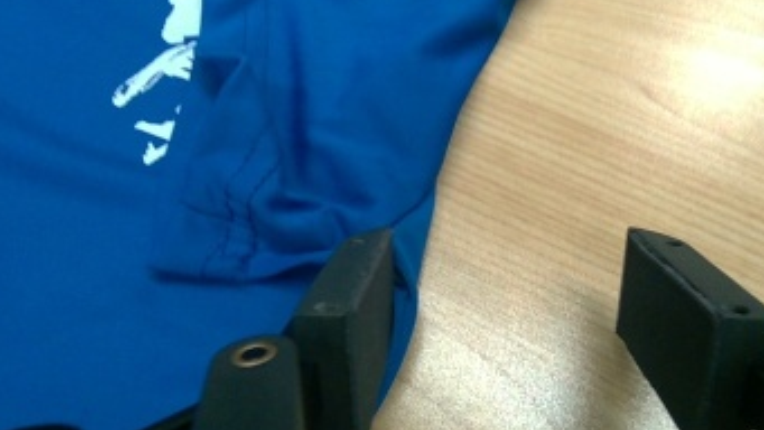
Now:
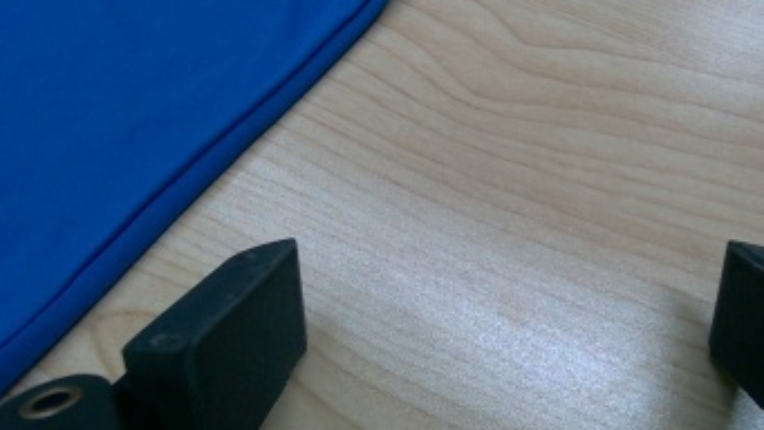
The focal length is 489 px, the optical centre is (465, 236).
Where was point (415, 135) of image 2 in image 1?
out of view
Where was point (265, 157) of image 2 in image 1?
out of view
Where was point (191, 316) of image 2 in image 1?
on the gripper
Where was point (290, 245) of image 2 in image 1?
on the gripper
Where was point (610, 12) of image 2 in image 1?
hidden
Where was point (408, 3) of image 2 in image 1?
[413, 380]
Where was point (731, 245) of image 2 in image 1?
on the gripper
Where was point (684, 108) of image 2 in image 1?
out of view
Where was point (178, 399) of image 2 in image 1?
on the gripper
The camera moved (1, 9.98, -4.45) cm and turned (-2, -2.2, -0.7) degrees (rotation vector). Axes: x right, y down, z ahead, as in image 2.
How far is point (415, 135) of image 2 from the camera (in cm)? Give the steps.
Same point in image 1: out of view, so can't triangulate
Depth by eye ≈ 12.6 cm
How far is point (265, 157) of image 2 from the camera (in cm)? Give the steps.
Same point in image 1: out of view, so can't triangulate
Depth by eye ≈ 12.4 cm
